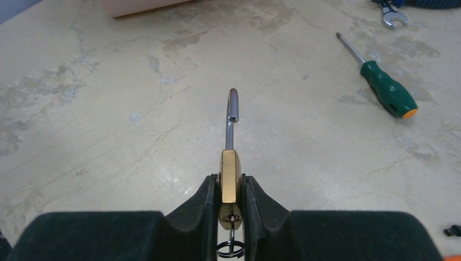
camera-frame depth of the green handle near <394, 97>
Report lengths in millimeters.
273 mm or so.

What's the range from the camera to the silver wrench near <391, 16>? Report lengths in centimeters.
Depth: 36.0 cm.

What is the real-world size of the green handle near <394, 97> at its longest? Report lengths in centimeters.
It measures roughly 8.7 cm.

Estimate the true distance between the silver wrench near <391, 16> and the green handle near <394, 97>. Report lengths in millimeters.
Roughly 174 mm in a straight line.

